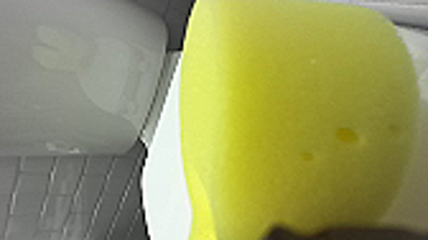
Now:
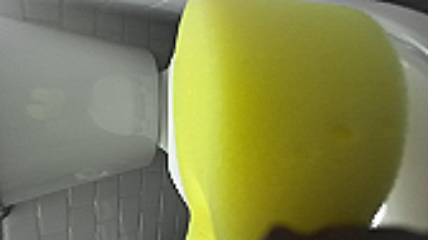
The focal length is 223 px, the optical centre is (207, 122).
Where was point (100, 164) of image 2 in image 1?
[63, 139]
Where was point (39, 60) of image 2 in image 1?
out of view
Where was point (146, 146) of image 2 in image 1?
[128, 132]
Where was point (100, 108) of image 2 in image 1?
[81, 73]
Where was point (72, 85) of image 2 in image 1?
[51, 32]
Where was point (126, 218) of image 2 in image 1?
[83, 197]
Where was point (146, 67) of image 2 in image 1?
[155, 40]
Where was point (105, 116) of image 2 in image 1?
[85, 84]
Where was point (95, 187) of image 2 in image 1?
[57, 156]
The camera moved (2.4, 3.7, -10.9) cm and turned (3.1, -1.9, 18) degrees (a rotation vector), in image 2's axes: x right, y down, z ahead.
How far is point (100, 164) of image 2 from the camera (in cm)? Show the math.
In image 1: (63, 139)
Lens distortion: small
Corrected for the turn = (63, 139) rotated by (-3.1, 1.9, -18) degrees = (86, 193)
Shift in y = 193 − 164 = 29 px
Pixels from centre = 193 − 122 = 71 px
Depth = (focal length × move down − pixels from centre × move ahead) ÷ shift = (223 × 3.7 − 71 × (-10.9)) ÷ 29 = (825.1 − (-773.9)) ÷ 29 = 1599 ÷ 29 = 55.1 cm
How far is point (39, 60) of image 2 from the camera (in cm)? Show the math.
In image 1: out of view, so can't triangulate
Depth ≈ 43.3 cm
